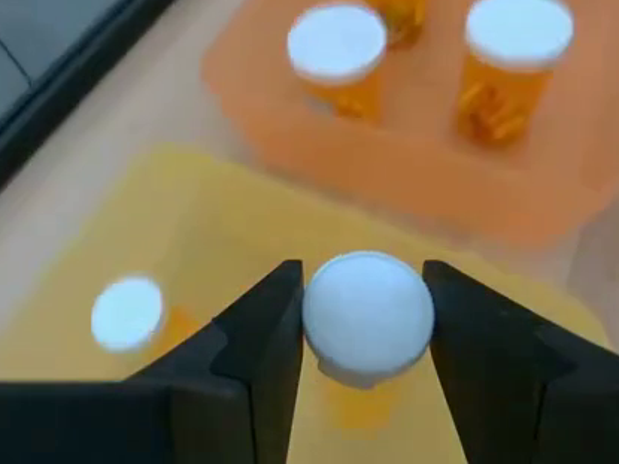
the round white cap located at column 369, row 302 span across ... 2.5 centimetres.
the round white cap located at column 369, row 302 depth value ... 9.4 centimetres.
